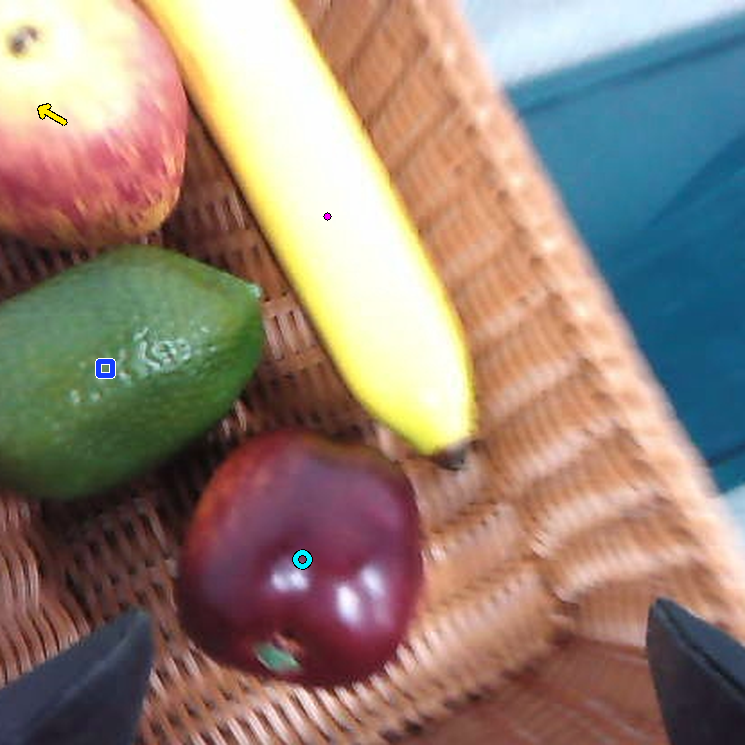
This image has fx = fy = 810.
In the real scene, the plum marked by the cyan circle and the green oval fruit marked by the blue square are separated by 2.6 inches, point to point.
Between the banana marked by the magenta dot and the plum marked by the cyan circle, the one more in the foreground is the plum.
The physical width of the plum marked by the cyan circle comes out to 2.3 inches.
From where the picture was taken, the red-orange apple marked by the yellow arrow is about 7.7 inches away.
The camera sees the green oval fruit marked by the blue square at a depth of 7.8 inches.
